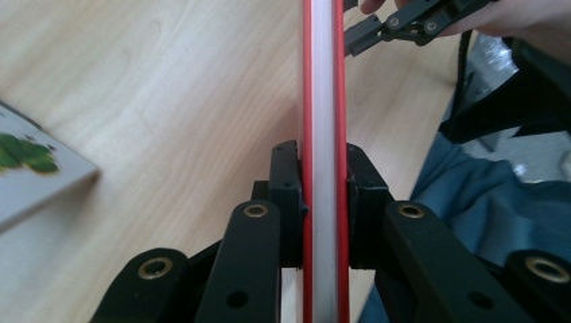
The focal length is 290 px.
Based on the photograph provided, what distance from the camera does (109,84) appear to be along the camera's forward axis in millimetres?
260

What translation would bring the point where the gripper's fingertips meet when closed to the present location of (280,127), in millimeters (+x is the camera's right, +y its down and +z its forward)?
(-14, -43, 207)

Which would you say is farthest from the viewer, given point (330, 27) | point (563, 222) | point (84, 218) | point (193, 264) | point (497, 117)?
point (497, 117)

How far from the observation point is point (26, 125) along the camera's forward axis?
22.2cm

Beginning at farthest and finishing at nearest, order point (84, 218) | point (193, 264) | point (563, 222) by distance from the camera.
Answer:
point (563, 222) > point (84, 218) > point (193, 264)

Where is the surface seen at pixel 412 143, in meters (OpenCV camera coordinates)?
(0.172, -0.023, 0.390)

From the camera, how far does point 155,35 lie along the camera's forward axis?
0.922ft

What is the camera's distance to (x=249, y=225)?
0.225ft

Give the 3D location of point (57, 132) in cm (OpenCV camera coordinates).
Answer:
(-18.8, -2.3, 24.0)

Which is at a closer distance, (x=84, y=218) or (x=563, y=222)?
(x=84, y=218)

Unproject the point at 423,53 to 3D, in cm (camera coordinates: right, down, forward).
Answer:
(20.1, -15.6, 41.9)

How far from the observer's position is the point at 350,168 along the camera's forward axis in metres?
0.090

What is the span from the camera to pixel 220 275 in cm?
5.3

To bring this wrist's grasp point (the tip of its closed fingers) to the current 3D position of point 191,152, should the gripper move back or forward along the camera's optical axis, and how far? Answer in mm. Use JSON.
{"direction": "forward", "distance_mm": 167}

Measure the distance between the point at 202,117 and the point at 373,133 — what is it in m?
0.209

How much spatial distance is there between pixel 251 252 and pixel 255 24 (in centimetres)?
31.7

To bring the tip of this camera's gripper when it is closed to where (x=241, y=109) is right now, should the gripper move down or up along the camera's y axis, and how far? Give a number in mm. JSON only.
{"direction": "up", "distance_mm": 60}

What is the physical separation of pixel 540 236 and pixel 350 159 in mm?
362

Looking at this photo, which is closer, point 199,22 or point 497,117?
point 199,22

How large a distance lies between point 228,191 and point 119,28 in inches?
7.22

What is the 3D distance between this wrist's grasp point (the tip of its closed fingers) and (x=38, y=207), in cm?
17.3

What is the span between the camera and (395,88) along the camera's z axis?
1.279 ft

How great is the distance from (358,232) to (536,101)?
48.3cm

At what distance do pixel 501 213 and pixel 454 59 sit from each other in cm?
23.6

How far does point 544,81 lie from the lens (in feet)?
1.276

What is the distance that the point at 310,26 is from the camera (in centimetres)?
9.2

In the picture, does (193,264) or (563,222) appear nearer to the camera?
(193,264)
